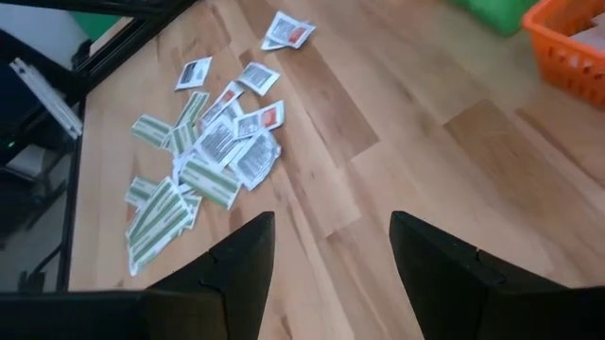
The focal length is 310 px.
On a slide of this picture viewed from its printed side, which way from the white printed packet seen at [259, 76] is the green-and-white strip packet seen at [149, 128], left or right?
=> left
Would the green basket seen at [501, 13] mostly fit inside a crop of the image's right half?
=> yes
